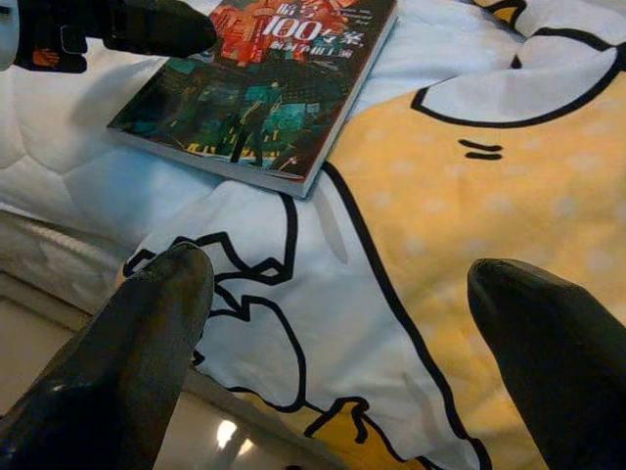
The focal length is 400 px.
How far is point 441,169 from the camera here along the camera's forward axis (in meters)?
0.22

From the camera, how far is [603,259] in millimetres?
190

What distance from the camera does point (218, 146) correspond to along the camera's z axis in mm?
245

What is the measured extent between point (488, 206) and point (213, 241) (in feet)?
0.51

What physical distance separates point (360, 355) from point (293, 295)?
51 millimetres

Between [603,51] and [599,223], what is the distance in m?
0.12

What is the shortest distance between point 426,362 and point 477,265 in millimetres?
128

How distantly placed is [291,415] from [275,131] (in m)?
0.19

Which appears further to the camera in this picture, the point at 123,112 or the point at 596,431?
the point at 123,112

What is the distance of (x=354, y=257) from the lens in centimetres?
21.4

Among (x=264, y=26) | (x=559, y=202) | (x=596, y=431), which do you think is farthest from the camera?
(x=264, y=26)

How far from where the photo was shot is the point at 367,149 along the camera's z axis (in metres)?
0.23

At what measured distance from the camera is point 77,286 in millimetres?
410

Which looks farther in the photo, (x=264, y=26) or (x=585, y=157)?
(x=264, y=26)

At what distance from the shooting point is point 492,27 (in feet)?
1.02

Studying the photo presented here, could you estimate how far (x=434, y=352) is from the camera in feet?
0.69

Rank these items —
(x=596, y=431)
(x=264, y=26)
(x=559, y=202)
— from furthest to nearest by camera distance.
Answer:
(x=264, y=26)
(x=559, y=202)
(x=596, y=431)

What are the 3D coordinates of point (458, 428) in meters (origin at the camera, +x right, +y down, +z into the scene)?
(0.077, 0.105, 0.213)

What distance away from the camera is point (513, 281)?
8.4cm

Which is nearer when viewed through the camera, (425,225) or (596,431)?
(596,431)

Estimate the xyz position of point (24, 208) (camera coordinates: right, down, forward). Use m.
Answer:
(-0.232, -0.020, 0.317)

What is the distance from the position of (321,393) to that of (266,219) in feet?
0.37

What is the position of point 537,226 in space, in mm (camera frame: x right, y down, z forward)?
(109, -3, 194)
